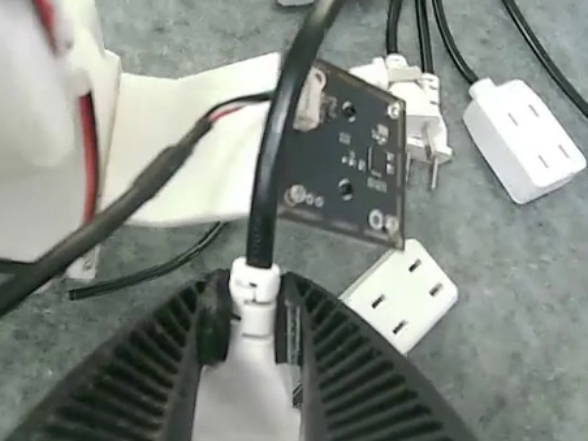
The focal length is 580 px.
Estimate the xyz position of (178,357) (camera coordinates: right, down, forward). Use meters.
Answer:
(-0.020, 0.024, 0.103)

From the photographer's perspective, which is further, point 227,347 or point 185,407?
point 227,347

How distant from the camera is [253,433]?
13.0 cm

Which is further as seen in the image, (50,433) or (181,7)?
(181,7)

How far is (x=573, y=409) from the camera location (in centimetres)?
24.8

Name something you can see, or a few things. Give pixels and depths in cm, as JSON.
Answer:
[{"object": "socket", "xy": [400, 294], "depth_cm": 23.1}, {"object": "white plug", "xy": [246, 394], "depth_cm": 12.6}]

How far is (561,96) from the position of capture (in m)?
0.282

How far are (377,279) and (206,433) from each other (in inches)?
4.51

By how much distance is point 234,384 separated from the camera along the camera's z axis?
4.92 inches

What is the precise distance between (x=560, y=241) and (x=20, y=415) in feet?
0.749

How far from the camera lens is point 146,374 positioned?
0.321 feet

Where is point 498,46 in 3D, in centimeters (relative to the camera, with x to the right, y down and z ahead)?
(9.9, -8.4, 28.0)

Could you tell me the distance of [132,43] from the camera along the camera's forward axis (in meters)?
0.240

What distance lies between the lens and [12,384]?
20.5 cm

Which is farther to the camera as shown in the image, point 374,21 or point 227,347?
point 374,21

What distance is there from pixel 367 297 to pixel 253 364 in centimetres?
11.0

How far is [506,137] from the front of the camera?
0.246m

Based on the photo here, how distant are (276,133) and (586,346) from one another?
8.07 inches
